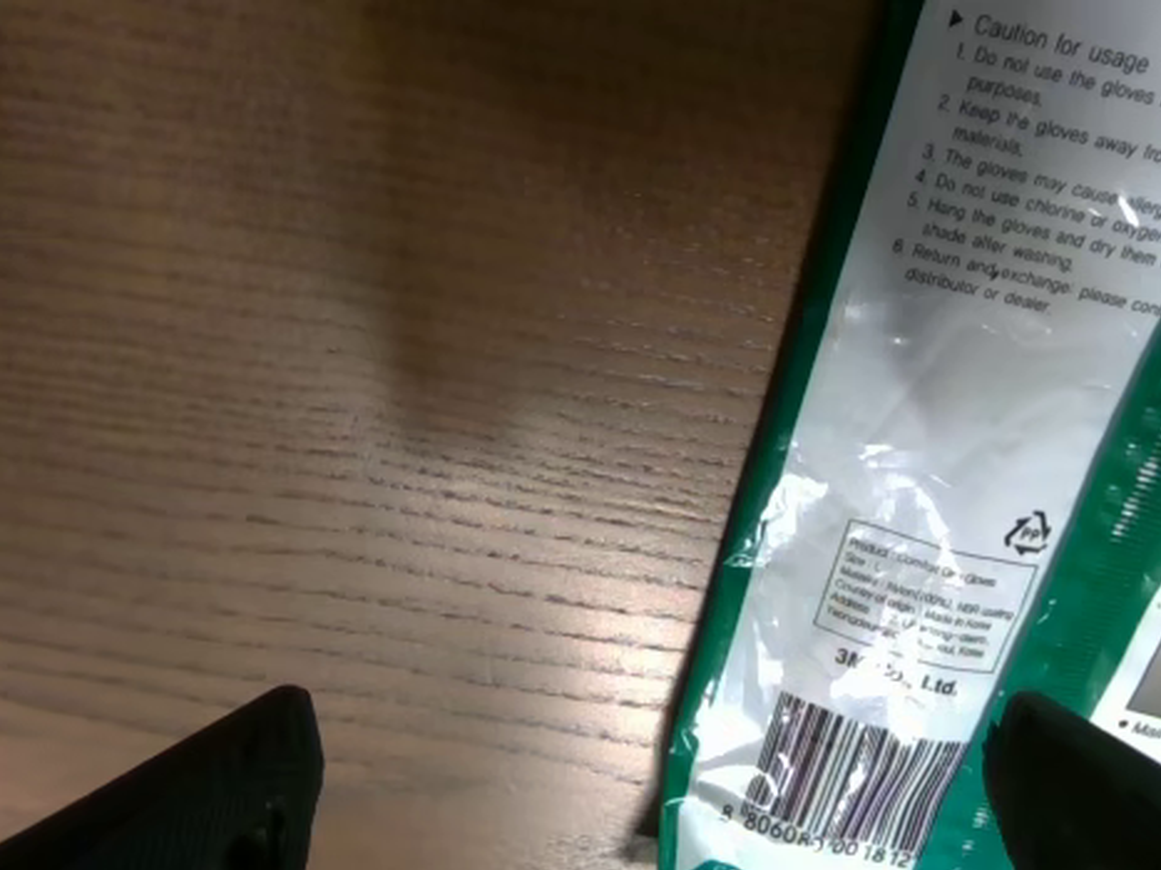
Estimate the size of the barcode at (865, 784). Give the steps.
Physical span ≈ 3.5 cm
Endpoints: (761, 755), (936, 805)
Apparent span = sqrt((936 - 761)^2 + (805 - 755)^2) = 182 px
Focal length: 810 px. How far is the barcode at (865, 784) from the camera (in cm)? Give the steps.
Distance from the camera = focal length * physical span / apparent span = 810 * 3.5 / 182 = 15.6 cm
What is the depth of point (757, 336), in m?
0.138
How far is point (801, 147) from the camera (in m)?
0.128
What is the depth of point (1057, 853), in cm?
8.0
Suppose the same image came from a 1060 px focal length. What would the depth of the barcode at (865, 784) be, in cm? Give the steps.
Distance from the camera = focal length * physical span / apparent span = 1060 * 3.5 / 182 = 20.4 cm
